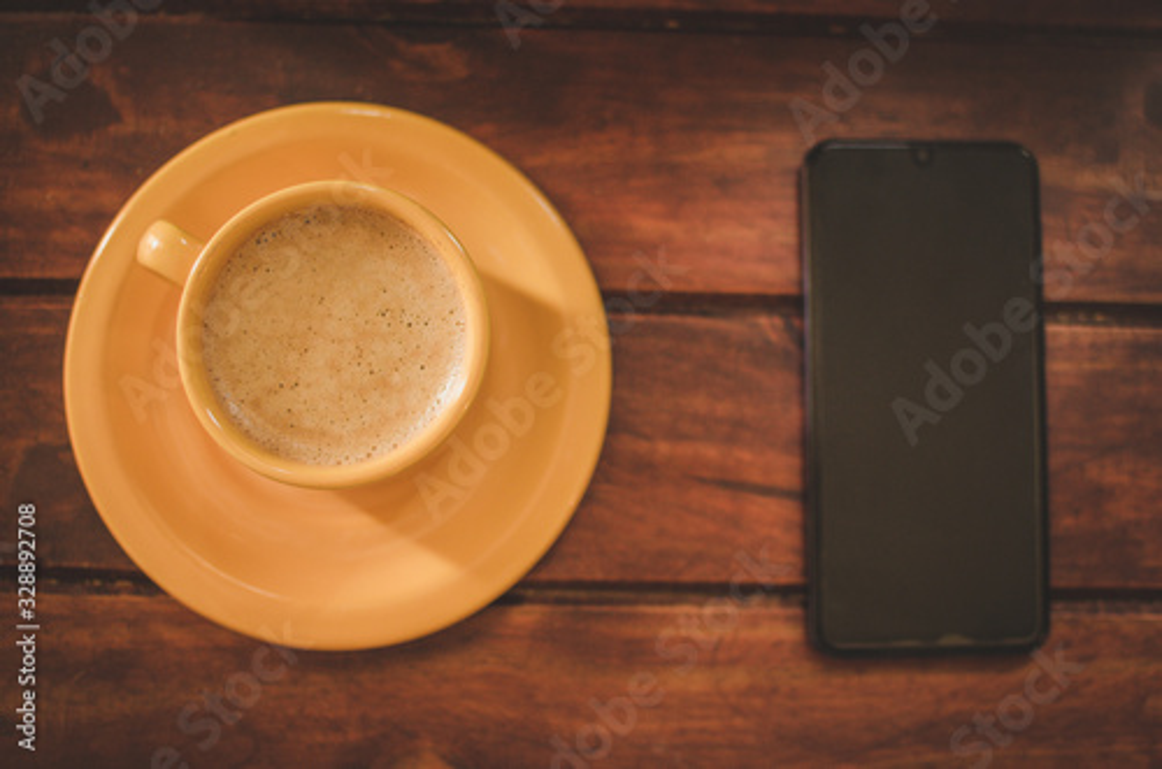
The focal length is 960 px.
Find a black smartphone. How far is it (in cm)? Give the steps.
Location: (926, 398)
Opposite edges: (916, 142), (930, 649)
Size in the image = √((930 − 916)² + (649 − 142)²) = 507 px
True size ≈ 16.0 cm
Depth = focal length × true size / size in the image = 960 × 16.0 / 507 = 30.3 cm
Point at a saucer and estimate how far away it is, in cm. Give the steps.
Location: (391, 521)
Opposite edges: (108, 526), (586, 266)
Size in the image = √((586 − 108)² + (526 − 266)²) = 544 px
True size ≈ 15.9 cm
Depth = focal length × true size / size in the image = 960 × 15.9 / 544 = 28.1 cm
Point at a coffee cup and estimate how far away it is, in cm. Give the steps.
Location: (324, 331)
Opposite edges: (138, 261), (477, 382)
Size in the image = √((477 − 138)² + (382 − 261)²) = 360 px
True size ≈ 10.2 cm
Depth = focal length × true size / size in the image = 960 × 10.2 / 360 = 27.2 cm
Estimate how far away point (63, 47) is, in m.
0.306
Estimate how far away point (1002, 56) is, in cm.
31.5
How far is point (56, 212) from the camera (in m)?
0.303
